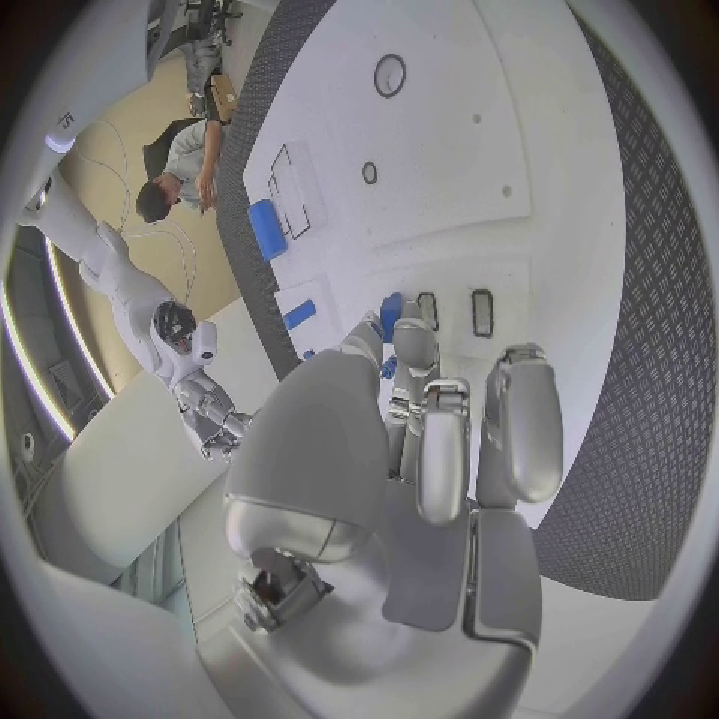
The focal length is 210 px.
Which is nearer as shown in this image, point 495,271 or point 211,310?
point 495,271

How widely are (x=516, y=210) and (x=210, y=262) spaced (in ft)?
4.958

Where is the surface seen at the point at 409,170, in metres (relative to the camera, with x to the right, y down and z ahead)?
(0.026, -0.087, 0.093)

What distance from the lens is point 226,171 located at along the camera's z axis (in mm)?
280

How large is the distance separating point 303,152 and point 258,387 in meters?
1.530

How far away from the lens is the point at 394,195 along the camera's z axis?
108 mm

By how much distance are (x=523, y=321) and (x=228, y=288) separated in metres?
1.549

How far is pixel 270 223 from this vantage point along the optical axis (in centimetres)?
20.8

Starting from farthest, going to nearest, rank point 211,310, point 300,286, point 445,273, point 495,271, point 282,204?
point 211,310
point 300,286
point 282,204
point 445,273
point 495,271

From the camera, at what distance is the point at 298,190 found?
0.148 meters

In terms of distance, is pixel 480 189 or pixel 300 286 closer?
pixel 480 189

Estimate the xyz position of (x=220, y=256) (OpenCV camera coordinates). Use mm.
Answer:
(-938, -564, 1089)

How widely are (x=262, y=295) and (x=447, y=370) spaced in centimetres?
39.4

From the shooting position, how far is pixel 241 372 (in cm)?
133.1

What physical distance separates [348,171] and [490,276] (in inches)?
4.40

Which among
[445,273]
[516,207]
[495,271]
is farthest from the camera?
[445,273]

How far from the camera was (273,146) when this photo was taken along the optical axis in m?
0.166

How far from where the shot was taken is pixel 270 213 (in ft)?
0.675

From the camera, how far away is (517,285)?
0.085 meters

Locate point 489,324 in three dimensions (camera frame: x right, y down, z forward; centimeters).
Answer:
(7.3, -1.8, 10.3)

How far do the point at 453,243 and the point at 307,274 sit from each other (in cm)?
17.7

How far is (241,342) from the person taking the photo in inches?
51.53

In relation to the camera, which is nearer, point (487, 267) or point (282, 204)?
point (487, 267)
